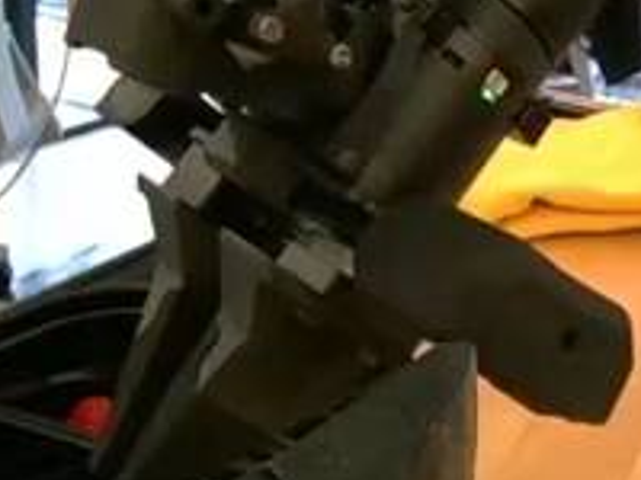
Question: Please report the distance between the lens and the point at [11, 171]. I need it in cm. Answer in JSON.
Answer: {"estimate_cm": 209.8}

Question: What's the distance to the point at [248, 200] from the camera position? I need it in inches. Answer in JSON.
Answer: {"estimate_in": 10.4}

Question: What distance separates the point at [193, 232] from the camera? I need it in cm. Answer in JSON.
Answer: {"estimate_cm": 26.9}

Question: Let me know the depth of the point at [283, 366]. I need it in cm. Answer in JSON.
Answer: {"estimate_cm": 26.0}

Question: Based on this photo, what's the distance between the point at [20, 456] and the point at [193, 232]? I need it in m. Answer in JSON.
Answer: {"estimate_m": 0.130}

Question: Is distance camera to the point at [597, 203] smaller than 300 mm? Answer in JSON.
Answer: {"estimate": false}

